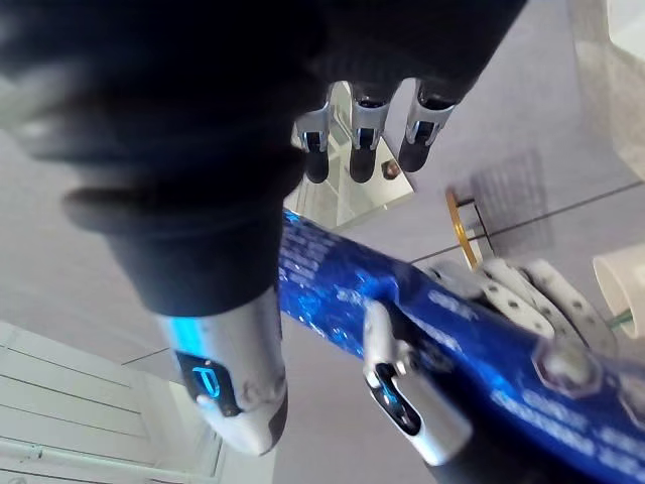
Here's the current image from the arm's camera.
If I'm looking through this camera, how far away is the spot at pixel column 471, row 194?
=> approx. 66.4 centimeters
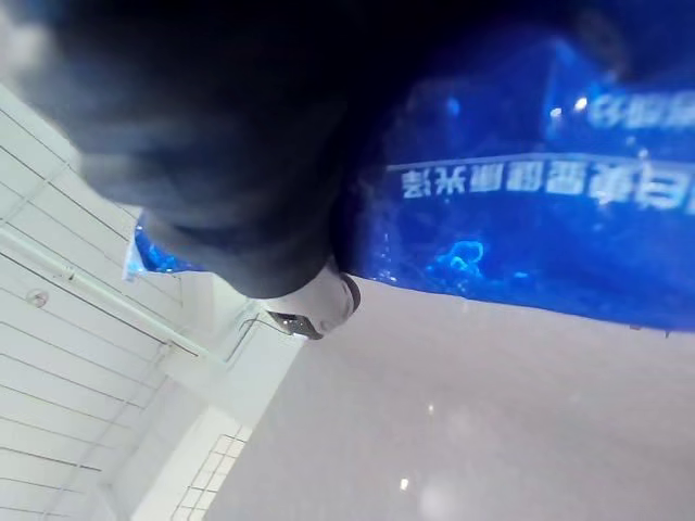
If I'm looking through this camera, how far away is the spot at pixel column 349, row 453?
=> approx. 131.5 centimeters
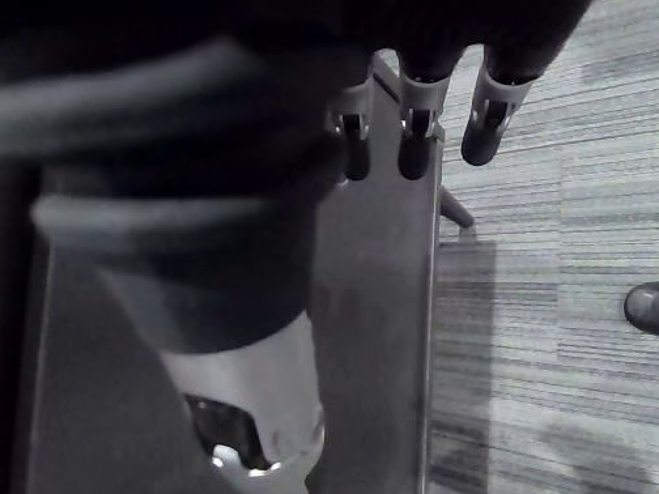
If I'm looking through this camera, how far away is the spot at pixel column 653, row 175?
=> approx. 54.6 centimeters
